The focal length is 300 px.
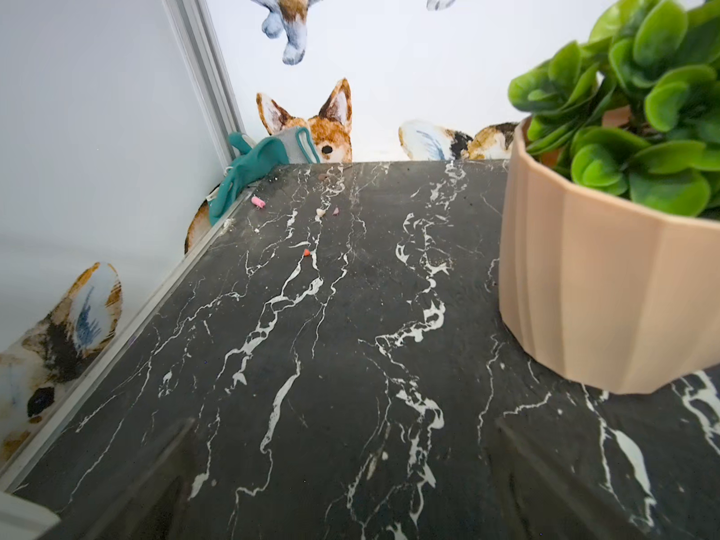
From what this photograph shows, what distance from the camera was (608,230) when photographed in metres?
0.121

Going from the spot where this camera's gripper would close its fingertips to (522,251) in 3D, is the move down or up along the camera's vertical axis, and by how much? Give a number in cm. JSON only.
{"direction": "up", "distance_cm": 5.8}

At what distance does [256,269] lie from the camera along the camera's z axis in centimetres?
29.9

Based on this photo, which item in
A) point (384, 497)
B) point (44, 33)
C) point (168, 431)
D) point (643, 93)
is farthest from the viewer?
point (44, 33)

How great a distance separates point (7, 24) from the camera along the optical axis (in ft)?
0.704

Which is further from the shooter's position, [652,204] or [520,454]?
[652,204]

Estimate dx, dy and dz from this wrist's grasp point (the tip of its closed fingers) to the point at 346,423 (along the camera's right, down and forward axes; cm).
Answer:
(-0.4, 3.9, 9.1)

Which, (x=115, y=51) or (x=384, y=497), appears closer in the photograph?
(x=384, y=497)

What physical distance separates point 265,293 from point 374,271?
10.2cm

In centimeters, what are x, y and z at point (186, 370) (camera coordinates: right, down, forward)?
(-13.1, 7.0, 22.3)

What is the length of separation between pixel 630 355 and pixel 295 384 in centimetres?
18.8

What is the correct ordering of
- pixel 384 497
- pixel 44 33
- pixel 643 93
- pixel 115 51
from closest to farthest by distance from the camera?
1. pixel 643 93
2. pixel 384 497
3. pixel 44 33
4. pixel 115 51

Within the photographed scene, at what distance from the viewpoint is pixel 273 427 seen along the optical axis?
18.9 centimetres

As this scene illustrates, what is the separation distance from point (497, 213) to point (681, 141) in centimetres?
21.0

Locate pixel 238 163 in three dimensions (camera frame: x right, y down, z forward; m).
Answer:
(-0.177, -0.146, 0.427)

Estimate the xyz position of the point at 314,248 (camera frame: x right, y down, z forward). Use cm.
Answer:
(-4.9, -2.2, 31.5)

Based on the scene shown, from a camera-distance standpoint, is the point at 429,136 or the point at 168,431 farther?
the point at 429,136

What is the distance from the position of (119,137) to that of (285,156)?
0.216 m

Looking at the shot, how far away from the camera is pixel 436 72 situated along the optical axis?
38.4 cm

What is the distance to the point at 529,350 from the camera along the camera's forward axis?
0.201 metres

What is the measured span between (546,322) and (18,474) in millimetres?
332

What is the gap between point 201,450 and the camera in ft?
0.599

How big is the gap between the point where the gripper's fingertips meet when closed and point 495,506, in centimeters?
10.9

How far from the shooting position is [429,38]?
364 mm

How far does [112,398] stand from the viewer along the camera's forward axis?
211 millimetres

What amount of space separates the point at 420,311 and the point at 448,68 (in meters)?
0.306

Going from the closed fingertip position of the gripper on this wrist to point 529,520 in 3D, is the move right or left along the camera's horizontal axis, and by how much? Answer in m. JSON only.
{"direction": "right", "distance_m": 0.050}
